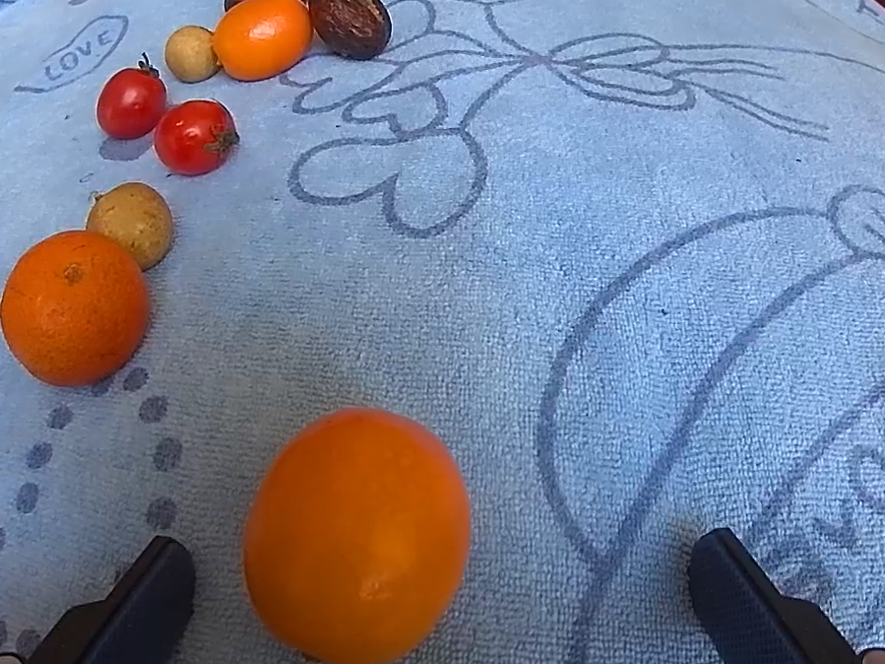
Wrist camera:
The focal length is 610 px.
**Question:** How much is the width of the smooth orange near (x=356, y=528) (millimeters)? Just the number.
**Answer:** 35

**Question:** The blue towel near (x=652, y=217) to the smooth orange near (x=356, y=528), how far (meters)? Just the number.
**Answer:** 0.124

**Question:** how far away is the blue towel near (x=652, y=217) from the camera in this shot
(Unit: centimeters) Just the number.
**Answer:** 16.2

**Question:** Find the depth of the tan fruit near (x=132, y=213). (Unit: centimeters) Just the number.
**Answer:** 14.6

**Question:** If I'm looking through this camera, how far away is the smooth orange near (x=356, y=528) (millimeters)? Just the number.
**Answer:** 85

